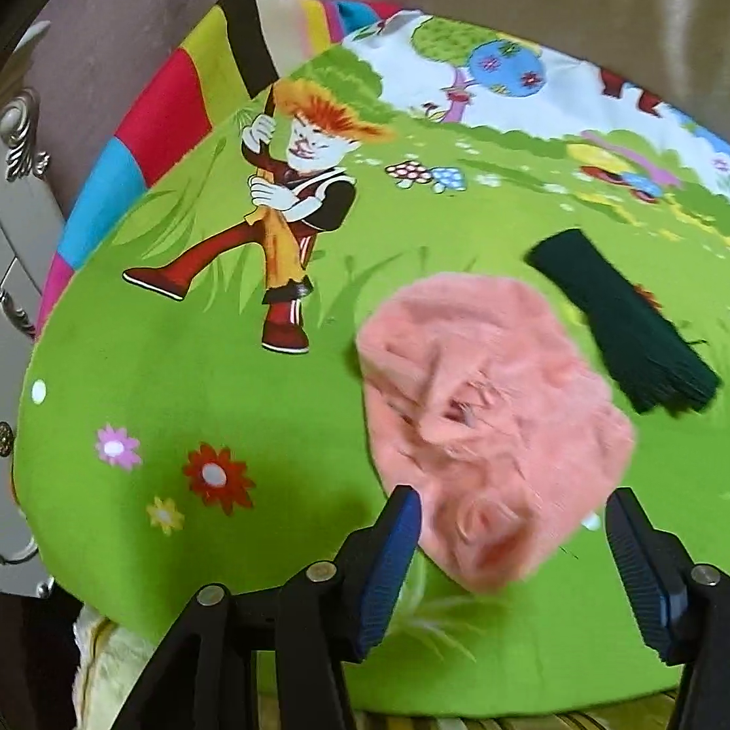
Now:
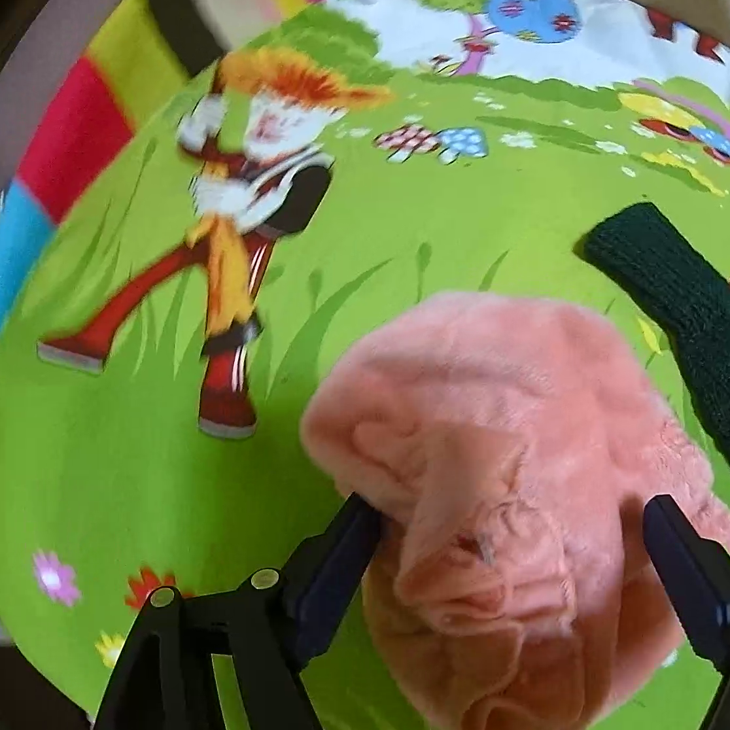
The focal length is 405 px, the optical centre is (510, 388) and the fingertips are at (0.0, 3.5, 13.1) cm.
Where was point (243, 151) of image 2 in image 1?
[287, 162]
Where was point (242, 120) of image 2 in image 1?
[285, 137]
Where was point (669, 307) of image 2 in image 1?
[587, 297]
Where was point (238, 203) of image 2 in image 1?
[284, 202]
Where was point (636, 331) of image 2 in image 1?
[562, 309]
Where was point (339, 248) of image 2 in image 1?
[364, 243]
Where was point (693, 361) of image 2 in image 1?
[601, 329]
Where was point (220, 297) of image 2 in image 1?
[276, 264]
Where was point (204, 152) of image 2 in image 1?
[258, 159]
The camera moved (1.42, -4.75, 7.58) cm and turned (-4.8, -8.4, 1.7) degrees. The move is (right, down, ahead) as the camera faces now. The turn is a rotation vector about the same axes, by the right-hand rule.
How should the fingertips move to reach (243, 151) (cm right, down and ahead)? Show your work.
Match in image 1: (287, 162)
Lens distortion: too large to triangulate
Depth by eye: about 16.2 cm
Right of the camera: about -15.1 cm
Down from the camera: about -13.5 cm
From the fingertips = (right, down, depth) - fingertips = (-15.1, -13.5, 16.2) - (0.0, 3.5, 13.1) = (-15.1, -17.0, 3.1) cm
Between the fingers? no
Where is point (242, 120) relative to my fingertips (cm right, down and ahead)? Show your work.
Match in image 1: (285, 137)
Lens distortion: too large to triangulate
Depth by eye: about 15.8 cm
Right of the camera: about -15.8 cm
Down from the camera: about -15.8 cm
From the fingertips = (right, down, depth) - fingertips = (-15.8, -15.8, 15.8) - (0.0, 3.5, 13.1) = (-15.8, -19.3, 2.7) cm
Between the fingers? no
